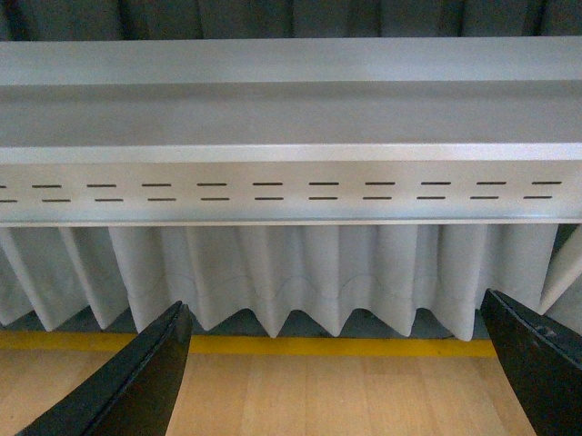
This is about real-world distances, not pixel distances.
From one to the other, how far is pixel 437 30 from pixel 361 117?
203mm

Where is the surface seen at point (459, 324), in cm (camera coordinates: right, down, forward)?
(31.5, 19.2, 67.5)

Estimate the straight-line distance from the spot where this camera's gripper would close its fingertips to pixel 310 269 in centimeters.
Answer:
66.8

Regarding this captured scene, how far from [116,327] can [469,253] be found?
71.3 centimetres

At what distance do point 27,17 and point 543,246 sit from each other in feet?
3.09

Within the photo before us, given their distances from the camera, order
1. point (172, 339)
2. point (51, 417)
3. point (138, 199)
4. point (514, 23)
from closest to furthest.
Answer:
point (51, 417) < point (172, 339) < point (514, 23) < point (138, 199)

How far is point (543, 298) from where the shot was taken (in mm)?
685

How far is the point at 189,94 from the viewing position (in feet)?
1.77

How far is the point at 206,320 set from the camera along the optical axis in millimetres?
700

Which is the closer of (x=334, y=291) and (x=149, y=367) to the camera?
(x=149, y=367)

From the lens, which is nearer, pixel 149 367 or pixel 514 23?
pixel 149 367

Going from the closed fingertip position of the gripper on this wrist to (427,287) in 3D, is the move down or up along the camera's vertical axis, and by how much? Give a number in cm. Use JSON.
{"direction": "down", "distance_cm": 11.0}

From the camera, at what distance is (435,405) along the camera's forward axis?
686 millimetres

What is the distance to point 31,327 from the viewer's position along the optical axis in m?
0.78

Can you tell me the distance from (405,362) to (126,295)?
59.3 centimetres

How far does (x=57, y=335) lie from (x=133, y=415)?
0.79 metres

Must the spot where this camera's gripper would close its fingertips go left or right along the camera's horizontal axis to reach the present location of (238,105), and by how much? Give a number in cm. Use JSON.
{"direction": "left", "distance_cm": 8.1}

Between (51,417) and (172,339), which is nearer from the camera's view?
(51,417)

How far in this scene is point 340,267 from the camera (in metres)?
0.78

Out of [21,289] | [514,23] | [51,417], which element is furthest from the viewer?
[21,289]

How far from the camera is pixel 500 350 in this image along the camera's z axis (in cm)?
9.1

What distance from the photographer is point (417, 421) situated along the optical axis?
66.2 cm

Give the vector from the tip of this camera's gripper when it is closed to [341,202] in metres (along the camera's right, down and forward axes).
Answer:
(0.078, -0.057, 0.519)

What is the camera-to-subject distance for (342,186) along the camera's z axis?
0.58m

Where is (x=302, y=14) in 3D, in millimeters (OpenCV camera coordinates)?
(16, -300, 517)

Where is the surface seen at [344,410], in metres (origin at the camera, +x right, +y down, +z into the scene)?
(0.100, 0.358, 0.684)

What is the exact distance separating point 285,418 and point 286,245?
33.1 centimetres
